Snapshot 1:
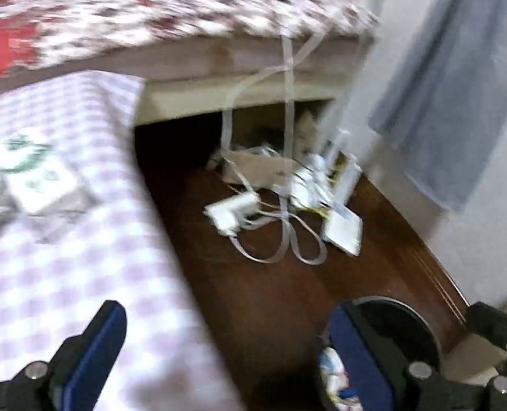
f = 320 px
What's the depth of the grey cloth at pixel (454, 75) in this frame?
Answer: Depth: 48.1 cm.
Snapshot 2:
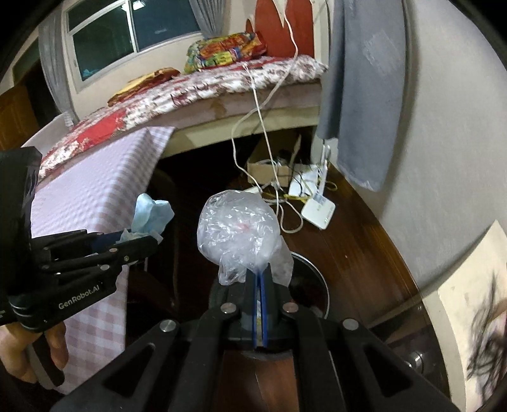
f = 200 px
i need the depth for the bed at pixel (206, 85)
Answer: The bed at pixel (206, 85) sits about 55.3 cm away.
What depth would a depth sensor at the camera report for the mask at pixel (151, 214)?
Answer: Estimated at 14.8 cm.
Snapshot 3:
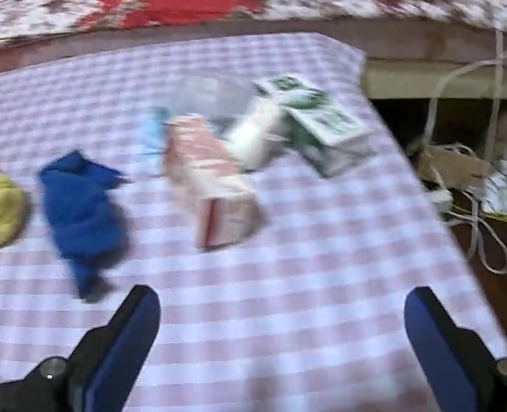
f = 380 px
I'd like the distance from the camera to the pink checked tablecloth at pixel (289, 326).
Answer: Approximately 24.2 cm.
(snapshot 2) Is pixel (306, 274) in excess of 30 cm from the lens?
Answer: Yes
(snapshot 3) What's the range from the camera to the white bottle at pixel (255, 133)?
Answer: 32.7 cm, roughly.
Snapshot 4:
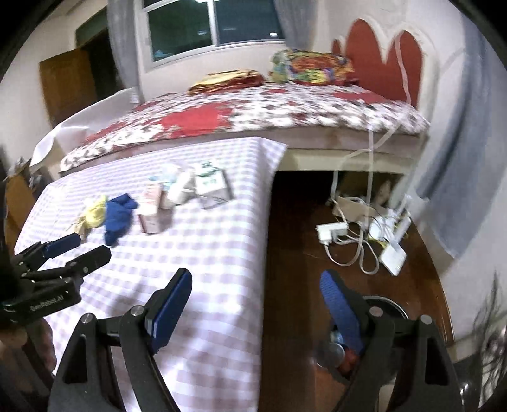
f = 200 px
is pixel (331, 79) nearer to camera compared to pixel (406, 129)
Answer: No
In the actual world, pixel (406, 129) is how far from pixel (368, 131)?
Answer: Straight line: 18.0 cm.
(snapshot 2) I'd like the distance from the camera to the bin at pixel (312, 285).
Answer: Roughly 42.0 cm.
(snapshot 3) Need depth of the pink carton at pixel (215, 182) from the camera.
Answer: It's 26.2 cm away.
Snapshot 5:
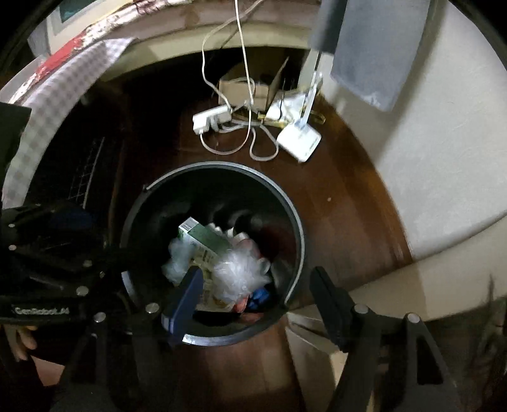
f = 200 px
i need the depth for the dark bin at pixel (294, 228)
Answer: I'd say 23.3 cm.
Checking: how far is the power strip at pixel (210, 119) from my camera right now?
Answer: 58.5 cm from the camera.
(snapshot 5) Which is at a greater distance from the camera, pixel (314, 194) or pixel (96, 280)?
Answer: It's pixel (314, 194).
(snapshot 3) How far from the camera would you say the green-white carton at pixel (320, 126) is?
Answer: It's 32.4 cm away.
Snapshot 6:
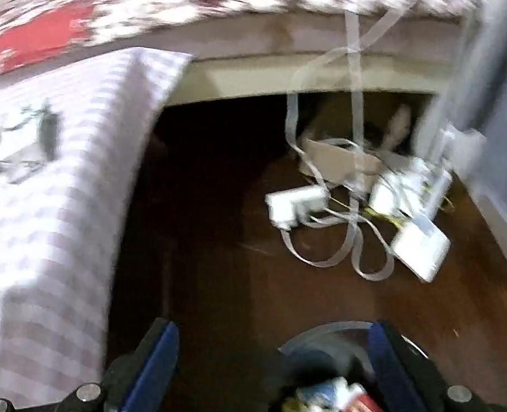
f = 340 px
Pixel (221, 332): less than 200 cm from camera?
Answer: Yes
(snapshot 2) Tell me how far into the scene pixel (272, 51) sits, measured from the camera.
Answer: It's 90.4 cm away.
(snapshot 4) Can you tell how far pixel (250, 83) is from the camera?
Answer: Looks like 101.2 cm.
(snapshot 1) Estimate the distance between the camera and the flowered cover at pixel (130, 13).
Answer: About 47.3 cm.
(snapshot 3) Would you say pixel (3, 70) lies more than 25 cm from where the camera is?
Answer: Yes
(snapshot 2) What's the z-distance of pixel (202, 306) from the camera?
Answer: 57.9 cm, roughly.
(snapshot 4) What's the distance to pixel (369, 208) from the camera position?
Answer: Approximately 78.0 cm.
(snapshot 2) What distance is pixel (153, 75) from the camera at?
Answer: Roughly 87.2 cm from the viewpoint.
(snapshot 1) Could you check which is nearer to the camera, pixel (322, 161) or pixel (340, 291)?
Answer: Looks like pixel (340, 291).
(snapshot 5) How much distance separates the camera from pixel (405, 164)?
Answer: Approximately 37.4 cm.
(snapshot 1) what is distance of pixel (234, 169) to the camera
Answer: Pixel (234, 169) sits about 86.5 cm away.
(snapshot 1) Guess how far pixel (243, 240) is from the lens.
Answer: I'd say 82.1 cm.
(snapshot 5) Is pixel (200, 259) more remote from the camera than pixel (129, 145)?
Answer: No
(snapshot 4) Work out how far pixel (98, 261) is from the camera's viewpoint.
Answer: That's 13.3 cm.
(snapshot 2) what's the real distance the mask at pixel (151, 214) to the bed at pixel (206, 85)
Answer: I'd say 62.1 cm.
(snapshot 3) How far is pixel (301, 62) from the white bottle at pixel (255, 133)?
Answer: About 22.1 cm.
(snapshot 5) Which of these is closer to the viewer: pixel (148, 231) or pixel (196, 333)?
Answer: Pixel (196, 333) is the nearer one.
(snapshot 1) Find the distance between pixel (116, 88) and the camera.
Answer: Roughly 49.0 cm from the viewpoint.
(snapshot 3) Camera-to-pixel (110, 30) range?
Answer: Looks like 54.9 cm.
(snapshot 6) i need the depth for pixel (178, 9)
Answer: It's 54.5 cm away.
